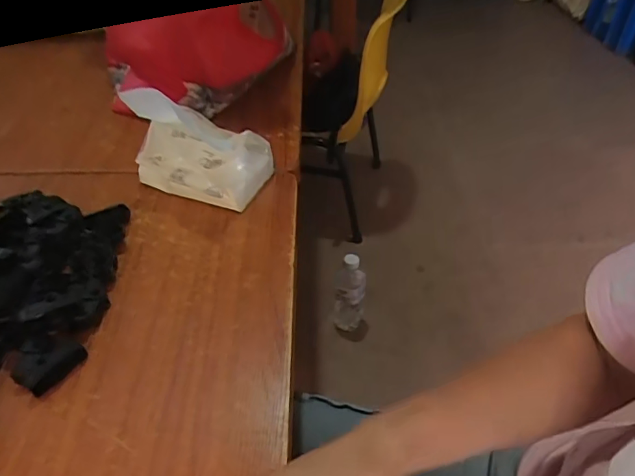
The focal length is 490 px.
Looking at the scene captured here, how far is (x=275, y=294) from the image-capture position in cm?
44.4

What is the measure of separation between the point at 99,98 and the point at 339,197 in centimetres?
67.7

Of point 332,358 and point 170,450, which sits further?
point 332,358

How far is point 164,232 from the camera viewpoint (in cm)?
50.2

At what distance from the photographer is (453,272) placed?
4.180 ft

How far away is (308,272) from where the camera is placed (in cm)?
123.4

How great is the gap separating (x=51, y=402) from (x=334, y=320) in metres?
0.832

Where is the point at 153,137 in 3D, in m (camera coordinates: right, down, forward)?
(-0.179, -0.110, 0.529)

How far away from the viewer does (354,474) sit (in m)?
0.236

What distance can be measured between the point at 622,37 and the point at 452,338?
4.640 ft

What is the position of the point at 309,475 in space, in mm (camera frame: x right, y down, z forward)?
(-4, 114, 233)

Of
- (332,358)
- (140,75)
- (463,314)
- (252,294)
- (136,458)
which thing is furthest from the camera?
(463,314)

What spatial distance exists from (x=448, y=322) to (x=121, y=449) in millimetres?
996

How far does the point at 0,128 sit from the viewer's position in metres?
0.662

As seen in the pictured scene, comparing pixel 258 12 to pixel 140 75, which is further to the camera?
pixel 140 75

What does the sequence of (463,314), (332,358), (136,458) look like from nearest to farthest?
(136,458), (332,358), (463,314)

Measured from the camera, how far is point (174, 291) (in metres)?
0.449

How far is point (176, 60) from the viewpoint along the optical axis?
641 mm

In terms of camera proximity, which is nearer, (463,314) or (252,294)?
(252,294)

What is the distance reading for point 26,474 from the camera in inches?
13.03

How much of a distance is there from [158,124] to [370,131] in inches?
37.76

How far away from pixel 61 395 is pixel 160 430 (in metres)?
0.089

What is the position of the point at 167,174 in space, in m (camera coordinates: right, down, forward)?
(-0.166, -0.070, 0.536)
